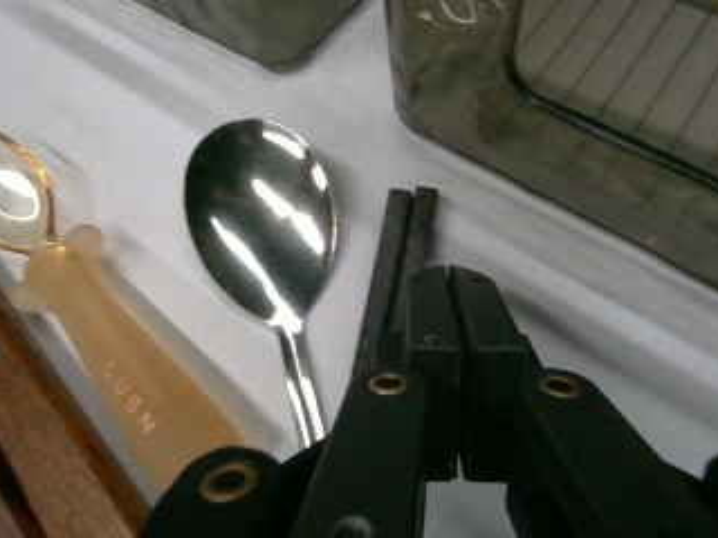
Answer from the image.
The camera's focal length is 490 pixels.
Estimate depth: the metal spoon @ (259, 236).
122 millimeters

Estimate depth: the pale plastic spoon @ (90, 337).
116 millimeters

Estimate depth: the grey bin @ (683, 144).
117 millimeters

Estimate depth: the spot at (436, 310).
81 millimeters

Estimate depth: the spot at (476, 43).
96 millimeters

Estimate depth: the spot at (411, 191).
130 millimeters

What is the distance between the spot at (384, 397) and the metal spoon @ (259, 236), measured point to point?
69 millimeters

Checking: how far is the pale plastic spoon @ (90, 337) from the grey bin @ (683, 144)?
151 millimeters

